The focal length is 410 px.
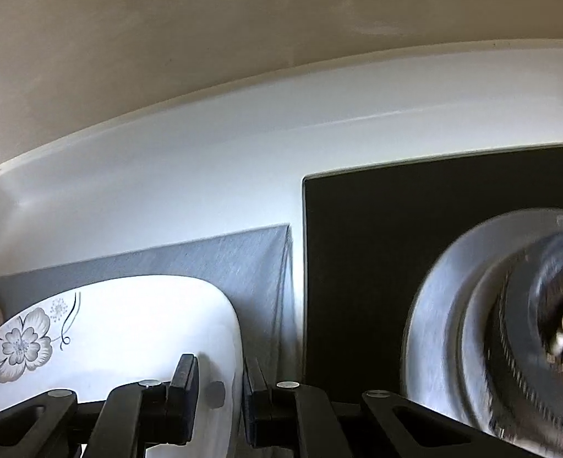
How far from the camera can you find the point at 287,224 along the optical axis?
0.277 meters

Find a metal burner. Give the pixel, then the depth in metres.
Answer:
(553, 336), 0.156 metres

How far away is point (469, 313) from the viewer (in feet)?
0.658

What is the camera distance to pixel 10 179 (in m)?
0.399

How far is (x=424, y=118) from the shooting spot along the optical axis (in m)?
0.340

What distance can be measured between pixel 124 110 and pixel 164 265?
18.8 centimetres

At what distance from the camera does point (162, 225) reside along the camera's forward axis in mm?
322

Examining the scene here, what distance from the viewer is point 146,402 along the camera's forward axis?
0.290ft

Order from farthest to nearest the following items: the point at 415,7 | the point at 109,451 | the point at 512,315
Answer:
the point at 415,7 → the point at 512,315 → the point at 109,451

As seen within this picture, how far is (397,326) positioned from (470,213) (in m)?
0.098

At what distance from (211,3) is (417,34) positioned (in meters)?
0.177

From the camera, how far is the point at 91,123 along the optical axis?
386 millimetres

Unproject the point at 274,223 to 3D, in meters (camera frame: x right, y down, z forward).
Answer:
(-0.005, -0.004, 0.290)

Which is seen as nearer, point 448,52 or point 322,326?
point 322,326

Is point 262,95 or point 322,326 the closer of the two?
point 322,326

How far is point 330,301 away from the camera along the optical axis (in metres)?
0.235

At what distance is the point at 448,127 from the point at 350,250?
0.514ft

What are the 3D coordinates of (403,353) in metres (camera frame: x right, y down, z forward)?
(0.064, 0.062, 0.200)
